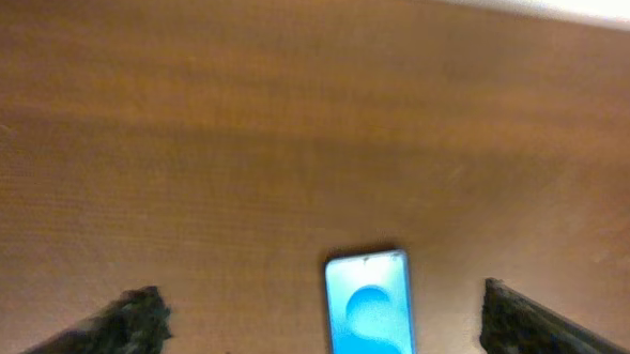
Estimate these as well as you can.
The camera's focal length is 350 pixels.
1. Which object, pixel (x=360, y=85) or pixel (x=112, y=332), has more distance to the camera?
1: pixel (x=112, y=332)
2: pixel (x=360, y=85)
2
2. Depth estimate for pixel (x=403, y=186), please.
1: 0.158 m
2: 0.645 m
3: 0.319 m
3
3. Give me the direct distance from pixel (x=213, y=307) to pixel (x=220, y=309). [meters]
0.006 m
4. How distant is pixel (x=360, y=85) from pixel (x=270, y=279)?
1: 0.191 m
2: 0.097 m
1
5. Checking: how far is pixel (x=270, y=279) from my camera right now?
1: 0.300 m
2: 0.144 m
1
